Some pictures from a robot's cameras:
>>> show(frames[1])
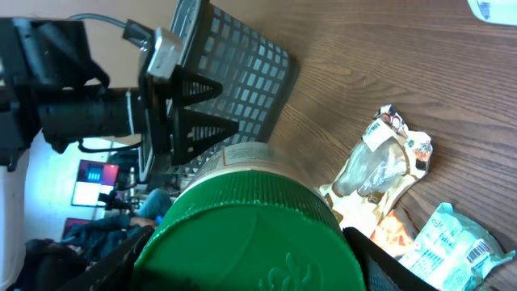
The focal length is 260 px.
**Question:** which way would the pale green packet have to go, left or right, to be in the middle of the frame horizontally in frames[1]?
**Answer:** Left

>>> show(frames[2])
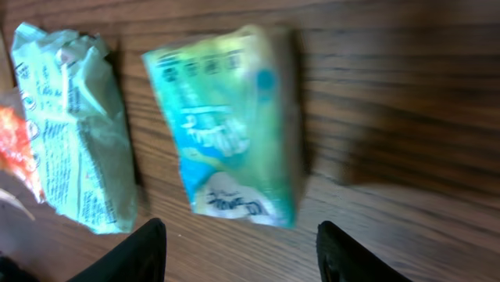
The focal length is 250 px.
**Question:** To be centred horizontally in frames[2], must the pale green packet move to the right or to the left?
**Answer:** Right

